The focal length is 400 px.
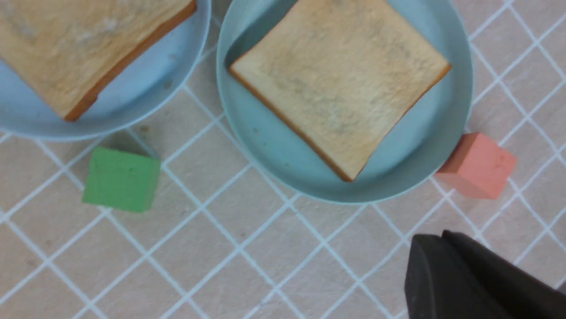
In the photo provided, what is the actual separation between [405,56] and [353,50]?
3.9 cm

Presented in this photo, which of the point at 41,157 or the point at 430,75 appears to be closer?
the point at 41,157

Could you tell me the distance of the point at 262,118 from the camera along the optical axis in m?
0.287

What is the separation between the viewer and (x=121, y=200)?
24.0 centimetres

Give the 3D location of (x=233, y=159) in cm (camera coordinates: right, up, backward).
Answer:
(-3.7, 0.4, -28.4)

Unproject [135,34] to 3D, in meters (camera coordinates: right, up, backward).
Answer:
(-0.097, 0.084, -0.259)

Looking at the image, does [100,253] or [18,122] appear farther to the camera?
[100,253]

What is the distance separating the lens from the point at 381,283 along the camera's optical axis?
0.979ft

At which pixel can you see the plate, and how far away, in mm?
(265, 146), 286 mm

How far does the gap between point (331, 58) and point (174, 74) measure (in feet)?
0.357

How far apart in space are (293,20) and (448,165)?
15.1 cm

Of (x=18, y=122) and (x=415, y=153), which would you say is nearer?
(x=18, y=122)

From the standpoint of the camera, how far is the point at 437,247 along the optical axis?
4.14 inches

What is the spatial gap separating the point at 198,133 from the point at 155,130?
0.029 metres

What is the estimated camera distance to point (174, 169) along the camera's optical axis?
0.278 metres

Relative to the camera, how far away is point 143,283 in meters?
0.273

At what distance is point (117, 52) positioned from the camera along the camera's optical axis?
10.11 inches

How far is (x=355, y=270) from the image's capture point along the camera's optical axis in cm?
29.6
